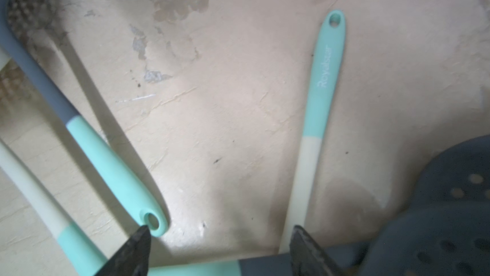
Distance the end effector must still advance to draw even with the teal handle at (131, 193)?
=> Roughly 0.052 metres
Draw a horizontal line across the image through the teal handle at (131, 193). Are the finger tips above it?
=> No
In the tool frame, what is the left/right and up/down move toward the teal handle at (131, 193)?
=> 0.071 metres to the left / 0.020 metres down
